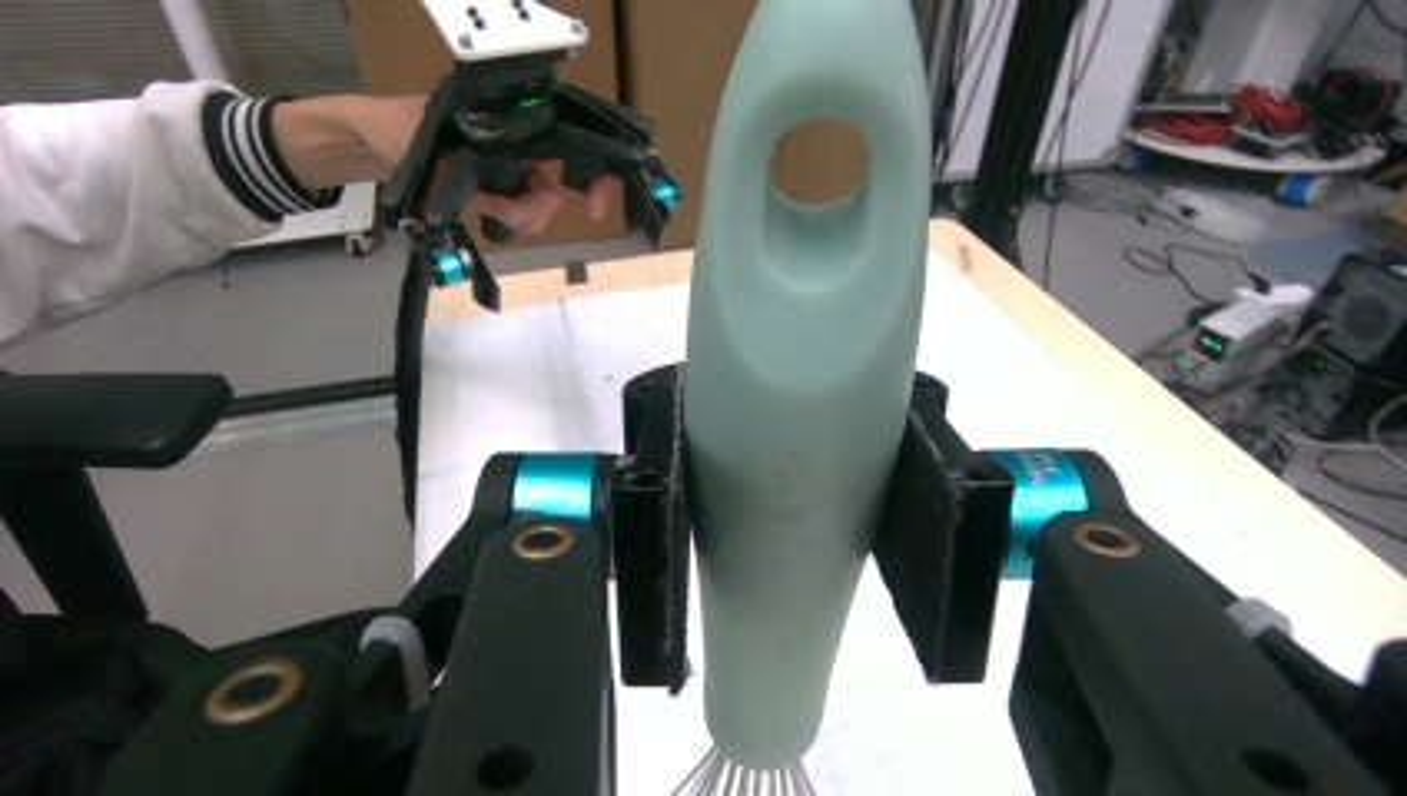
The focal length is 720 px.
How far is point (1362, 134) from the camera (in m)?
2.390
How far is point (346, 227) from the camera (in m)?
2.162
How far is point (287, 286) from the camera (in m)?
2.017
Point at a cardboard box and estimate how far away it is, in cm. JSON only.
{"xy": [403, 54], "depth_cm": 176.6}
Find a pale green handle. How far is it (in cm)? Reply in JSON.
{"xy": [808, 273], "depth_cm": 7.2}
